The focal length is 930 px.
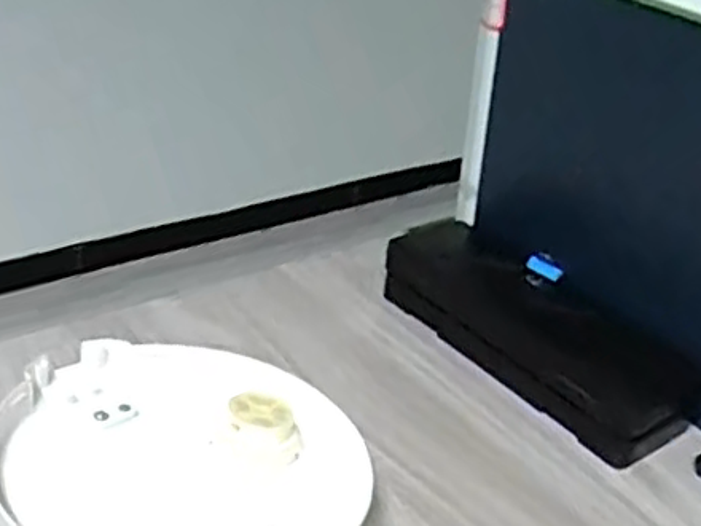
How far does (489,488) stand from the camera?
591 mm

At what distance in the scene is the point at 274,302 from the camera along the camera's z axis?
0.721 meters

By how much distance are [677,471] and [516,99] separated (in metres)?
0.296

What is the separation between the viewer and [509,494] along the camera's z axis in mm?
588

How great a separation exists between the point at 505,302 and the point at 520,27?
0.681 ft

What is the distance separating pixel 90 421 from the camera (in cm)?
54.1

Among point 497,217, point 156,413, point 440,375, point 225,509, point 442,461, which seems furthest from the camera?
point 497,217

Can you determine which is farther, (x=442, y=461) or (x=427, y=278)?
(x=427, y=278)

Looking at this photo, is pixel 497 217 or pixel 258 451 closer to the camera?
pixel 258 451

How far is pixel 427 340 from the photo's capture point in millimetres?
723

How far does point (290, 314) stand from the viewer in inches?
27.99

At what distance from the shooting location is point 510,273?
74.2 cm

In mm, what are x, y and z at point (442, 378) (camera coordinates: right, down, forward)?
(67, 85, 684)

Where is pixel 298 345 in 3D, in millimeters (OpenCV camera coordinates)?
(-38, 60, 677)

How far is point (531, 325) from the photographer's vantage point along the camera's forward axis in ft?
2.318

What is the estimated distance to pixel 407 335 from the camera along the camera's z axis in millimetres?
726

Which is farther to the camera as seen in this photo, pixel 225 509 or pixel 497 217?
pixel 497 217

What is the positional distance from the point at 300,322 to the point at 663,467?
10.82 inches

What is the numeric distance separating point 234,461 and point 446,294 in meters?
0.284

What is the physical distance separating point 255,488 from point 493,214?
34.9 cm

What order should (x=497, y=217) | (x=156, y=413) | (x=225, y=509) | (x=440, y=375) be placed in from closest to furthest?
1. (x=225, y=509)
2. (x=156, y=413)
3. (x=440, y=375)
4. (x=497, y=217)

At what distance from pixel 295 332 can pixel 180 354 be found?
5.37 inches

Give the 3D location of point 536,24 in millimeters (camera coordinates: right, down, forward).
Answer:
(136, -175, 685)
